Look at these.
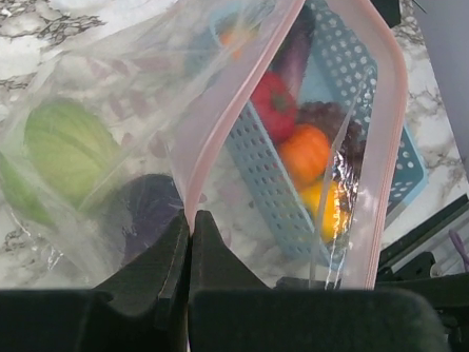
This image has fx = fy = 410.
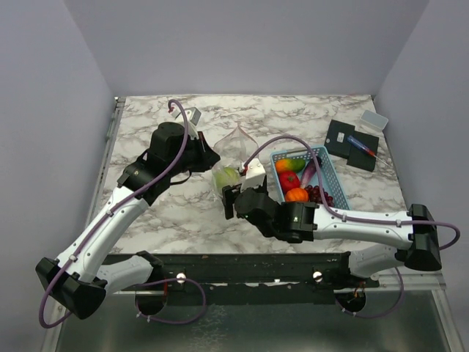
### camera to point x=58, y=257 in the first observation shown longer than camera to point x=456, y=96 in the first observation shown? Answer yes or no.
no

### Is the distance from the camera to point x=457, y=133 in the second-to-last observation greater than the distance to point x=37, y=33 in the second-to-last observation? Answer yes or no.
yes

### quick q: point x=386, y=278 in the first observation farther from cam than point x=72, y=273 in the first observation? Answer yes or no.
yes

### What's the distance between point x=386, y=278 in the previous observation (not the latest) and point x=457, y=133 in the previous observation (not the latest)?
~0.337 meters

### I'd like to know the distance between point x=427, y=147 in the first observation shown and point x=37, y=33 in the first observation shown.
Around 0.604 meters.

